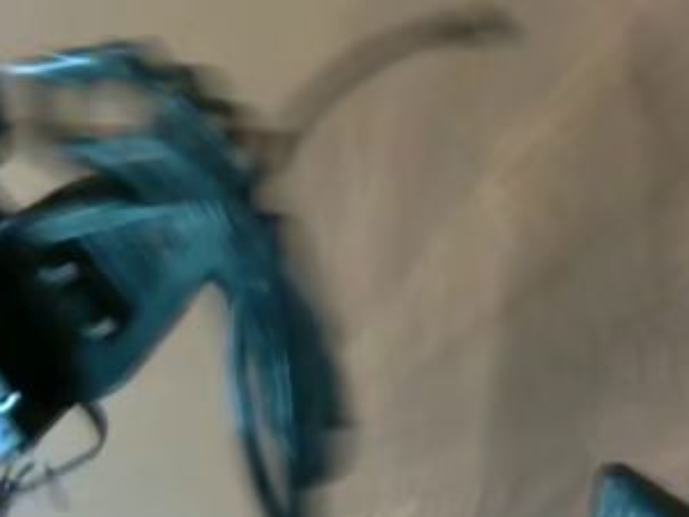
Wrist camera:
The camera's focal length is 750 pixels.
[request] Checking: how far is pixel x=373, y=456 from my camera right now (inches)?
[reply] 26.3 inches.
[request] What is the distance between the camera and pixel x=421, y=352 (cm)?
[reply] 53.6 centimeters.
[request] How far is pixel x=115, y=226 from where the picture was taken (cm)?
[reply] 23.4 centimeters.
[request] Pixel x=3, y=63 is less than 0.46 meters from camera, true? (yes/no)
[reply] No.
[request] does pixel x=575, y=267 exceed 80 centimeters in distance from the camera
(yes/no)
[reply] No.
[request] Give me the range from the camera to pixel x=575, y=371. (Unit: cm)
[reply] 33.0 centimeters.
